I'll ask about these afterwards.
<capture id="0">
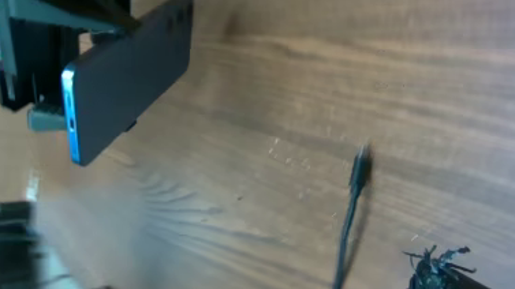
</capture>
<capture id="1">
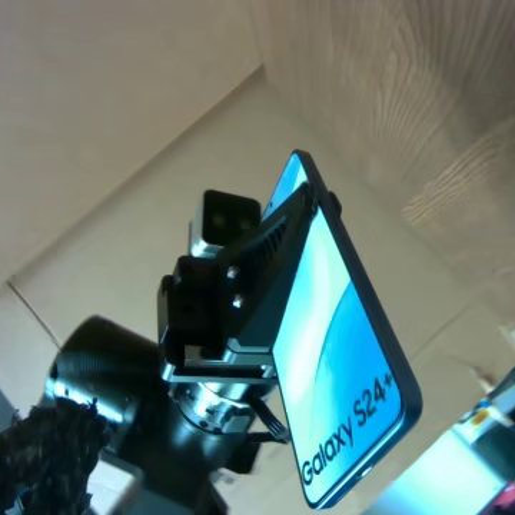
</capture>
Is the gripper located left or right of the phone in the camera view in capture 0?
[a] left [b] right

[b] right

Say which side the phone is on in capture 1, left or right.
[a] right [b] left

[a] right

